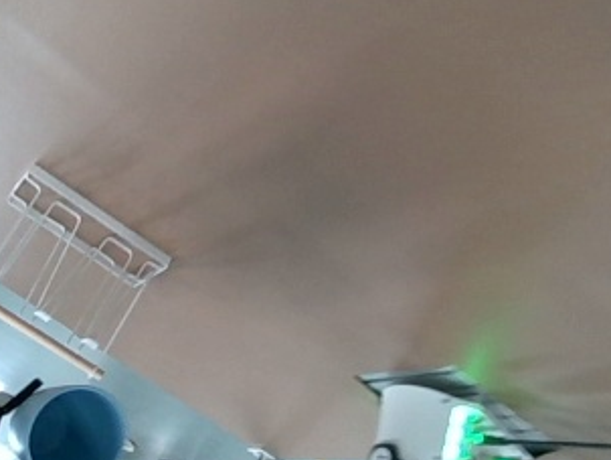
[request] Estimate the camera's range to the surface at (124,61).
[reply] 75.4 centimetres
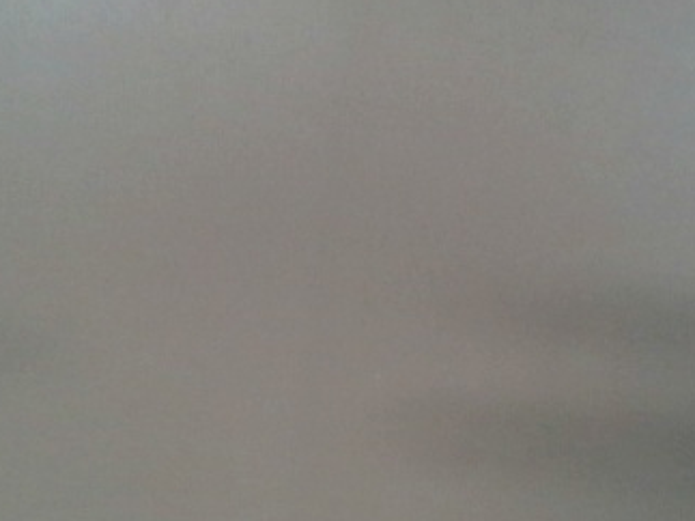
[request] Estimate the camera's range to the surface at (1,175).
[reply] 52.7 centimetres
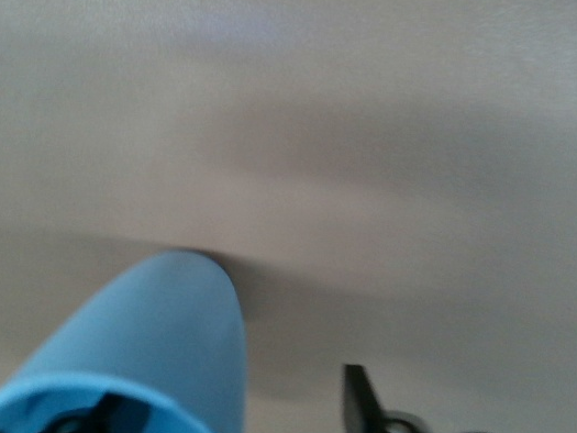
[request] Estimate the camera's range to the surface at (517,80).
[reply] 17.5 centimetres
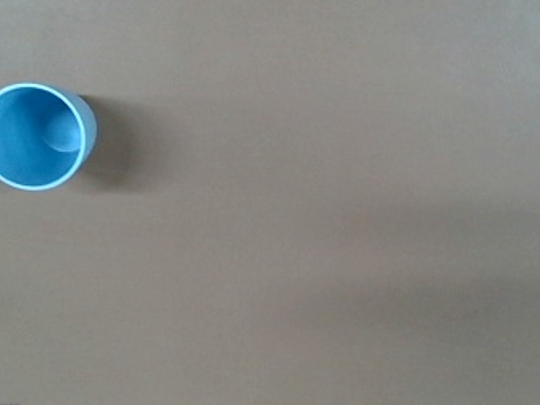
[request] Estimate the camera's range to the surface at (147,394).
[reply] 59.8 centimetres
